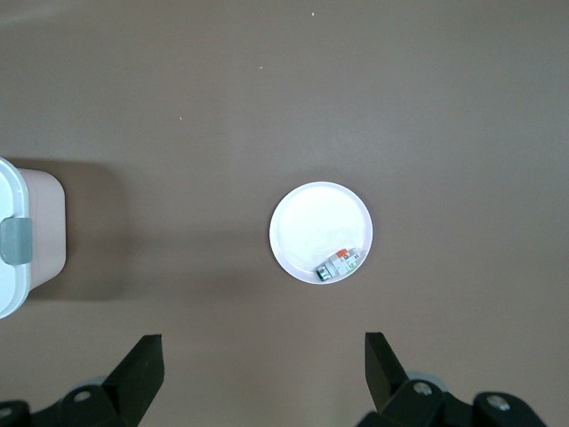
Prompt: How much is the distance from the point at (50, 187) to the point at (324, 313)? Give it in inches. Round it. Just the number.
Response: 21

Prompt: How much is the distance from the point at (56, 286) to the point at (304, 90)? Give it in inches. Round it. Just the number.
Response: 23

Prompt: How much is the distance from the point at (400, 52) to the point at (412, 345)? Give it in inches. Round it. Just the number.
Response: 21

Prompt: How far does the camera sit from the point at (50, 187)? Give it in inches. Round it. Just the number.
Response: 22

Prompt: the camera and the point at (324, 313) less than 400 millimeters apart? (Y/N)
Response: N

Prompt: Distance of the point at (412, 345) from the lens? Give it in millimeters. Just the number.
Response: 654

